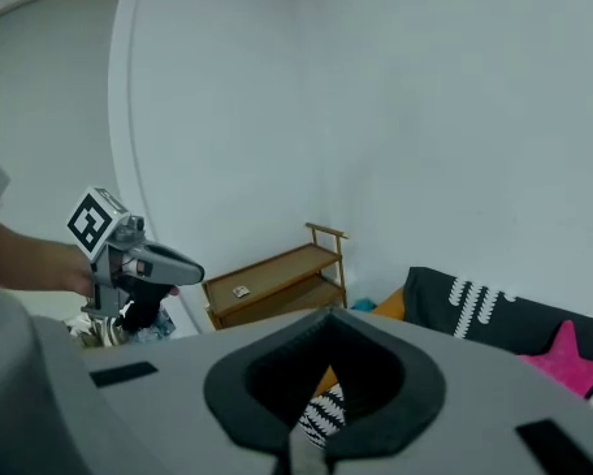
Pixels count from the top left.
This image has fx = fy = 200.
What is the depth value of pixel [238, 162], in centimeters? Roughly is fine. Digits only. 99
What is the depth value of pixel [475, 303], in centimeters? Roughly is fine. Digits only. 56
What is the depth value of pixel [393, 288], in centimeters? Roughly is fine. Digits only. 100
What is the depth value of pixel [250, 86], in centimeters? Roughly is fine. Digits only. 89
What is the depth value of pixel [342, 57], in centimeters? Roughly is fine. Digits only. 75
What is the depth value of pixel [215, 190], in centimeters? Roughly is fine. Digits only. 97
